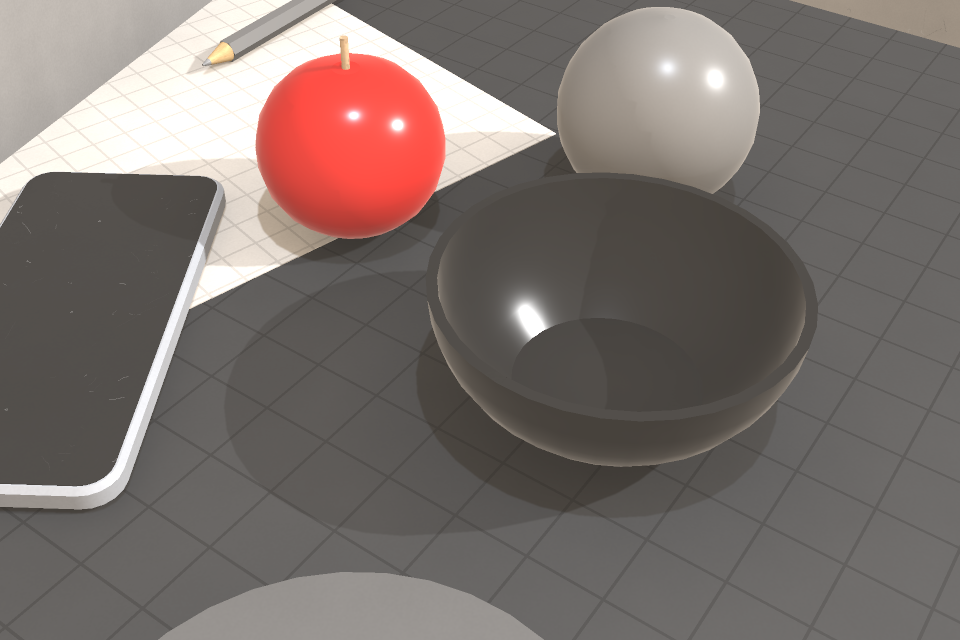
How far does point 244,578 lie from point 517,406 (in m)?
0.078

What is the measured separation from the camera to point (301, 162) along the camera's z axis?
1.078 ft

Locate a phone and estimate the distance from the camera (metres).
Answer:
(92,324), 0.318 metres

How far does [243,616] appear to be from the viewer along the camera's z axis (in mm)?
227

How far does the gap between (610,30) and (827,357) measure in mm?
122

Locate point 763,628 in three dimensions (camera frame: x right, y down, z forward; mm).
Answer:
(66, 72, 254)

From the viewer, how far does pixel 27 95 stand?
39.9 cm

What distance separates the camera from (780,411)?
30.7cm

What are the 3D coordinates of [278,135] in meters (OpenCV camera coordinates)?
(-0.061, -0.056, 0.332)

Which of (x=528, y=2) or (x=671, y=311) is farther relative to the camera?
(x=528, y=2)

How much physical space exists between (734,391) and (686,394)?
1.4cm

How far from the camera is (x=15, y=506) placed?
10.82 inches

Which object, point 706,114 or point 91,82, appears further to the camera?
point 91,82

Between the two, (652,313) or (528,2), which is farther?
(528,2)

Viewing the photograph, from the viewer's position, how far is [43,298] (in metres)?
0.326

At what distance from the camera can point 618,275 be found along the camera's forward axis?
0.331 meters

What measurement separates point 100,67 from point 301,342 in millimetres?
181

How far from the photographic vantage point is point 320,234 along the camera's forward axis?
0.366 m
